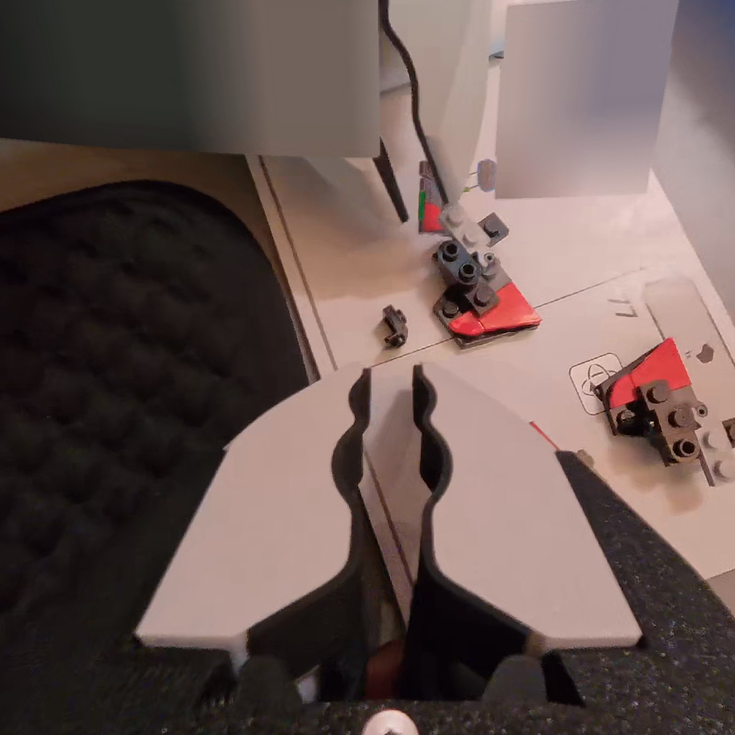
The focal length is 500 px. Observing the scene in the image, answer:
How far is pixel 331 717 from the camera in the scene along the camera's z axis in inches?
1.95

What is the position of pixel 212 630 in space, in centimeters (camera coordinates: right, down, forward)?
(-2.0, 3.4, 6.3)

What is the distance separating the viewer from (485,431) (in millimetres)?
98

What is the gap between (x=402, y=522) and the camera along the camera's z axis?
0.469 feet

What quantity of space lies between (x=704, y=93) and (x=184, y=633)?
21.9 cm

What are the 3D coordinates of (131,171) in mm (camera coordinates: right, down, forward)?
(-80, -66, 183)

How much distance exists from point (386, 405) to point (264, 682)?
10.1 cm

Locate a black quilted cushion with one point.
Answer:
[65,386]

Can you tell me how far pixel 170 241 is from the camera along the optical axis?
0.507 feet

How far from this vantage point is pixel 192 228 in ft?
0.51

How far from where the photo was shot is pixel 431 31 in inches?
4.59

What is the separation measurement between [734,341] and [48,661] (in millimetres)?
182

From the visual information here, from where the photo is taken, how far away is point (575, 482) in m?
0.08

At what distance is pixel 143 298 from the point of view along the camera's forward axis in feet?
0.49
